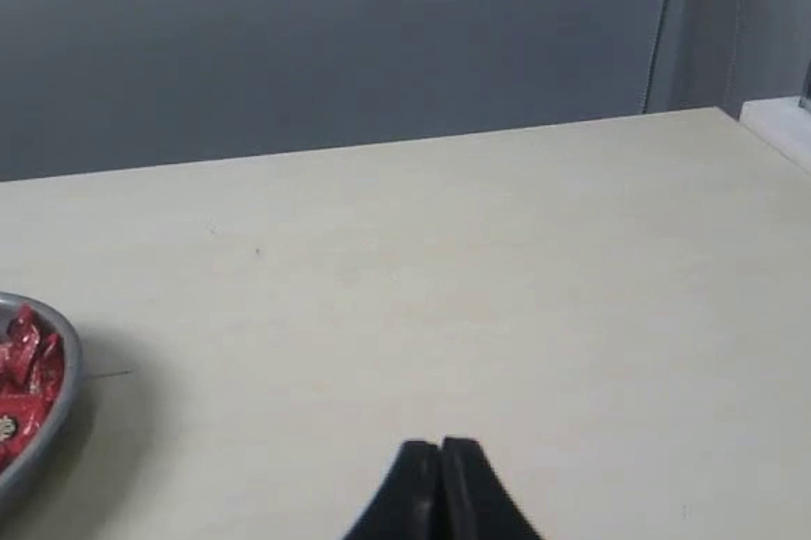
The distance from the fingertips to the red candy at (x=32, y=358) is 0.334 m.
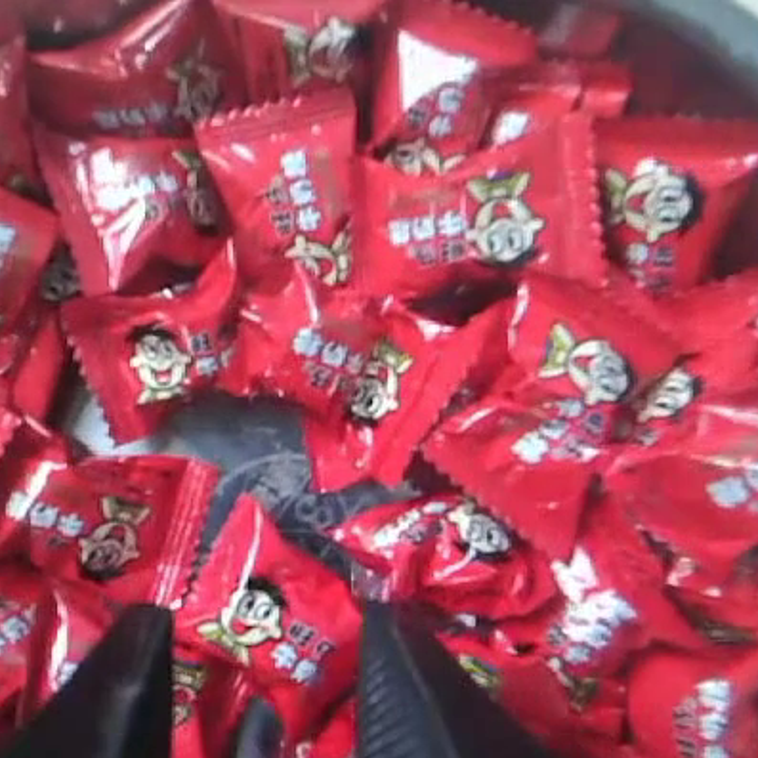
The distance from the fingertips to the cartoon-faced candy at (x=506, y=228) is 0.083 m.
